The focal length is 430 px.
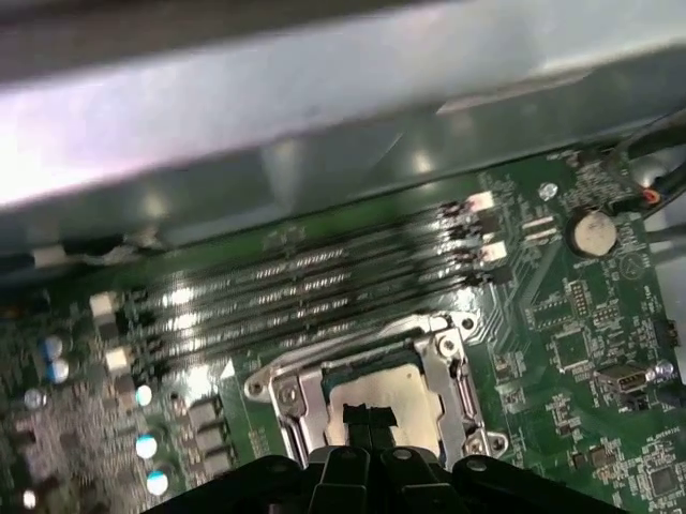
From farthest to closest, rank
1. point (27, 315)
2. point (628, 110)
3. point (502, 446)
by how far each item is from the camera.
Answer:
point (502, 446)
point (27, 315)
point (628, 110)

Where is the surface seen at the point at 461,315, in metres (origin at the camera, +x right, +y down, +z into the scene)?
(0.052, 0.023, 0.187)

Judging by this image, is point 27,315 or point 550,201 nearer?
point 27,315

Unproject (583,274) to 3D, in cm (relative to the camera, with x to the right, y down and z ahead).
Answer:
(11.1, 0.6, 19.5)

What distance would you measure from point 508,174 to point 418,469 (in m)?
0.136

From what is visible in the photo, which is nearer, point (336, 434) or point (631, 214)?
point (336, 434)

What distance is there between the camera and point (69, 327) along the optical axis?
16.8 centimetres

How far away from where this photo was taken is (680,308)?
216 mm

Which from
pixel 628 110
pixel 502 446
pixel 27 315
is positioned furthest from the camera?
pixel 502 446

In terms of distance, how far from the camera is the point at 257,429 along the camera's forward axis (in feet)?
0.580

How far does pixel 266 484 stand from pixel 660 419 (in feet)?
0.652

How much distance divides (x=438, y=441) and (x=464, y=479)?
7.7 cm

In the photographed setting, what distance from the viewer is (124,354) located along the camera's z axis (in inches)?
6.01

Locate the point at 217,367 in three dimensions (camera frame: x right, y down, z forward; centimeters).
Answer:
(-5.2, 4.4, 17.5)

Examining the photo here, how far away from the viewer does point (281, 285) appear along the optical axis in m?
0.177

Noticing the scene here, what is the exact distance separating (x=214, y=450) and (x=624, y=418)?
7.34 inches

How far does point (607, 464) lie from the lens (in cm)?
19.6

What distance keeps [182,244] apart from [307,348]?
2.62 inches

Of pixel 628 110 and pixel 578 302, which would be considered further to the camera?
pixel 578 302

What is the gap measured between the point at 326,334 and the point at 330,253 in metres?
0.034

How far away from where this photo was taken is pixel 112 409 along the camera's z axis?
17.0 centimetres

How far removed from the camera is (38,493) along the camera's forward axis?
0.161m

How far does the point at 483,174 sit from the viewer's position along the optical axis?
7.41 inches
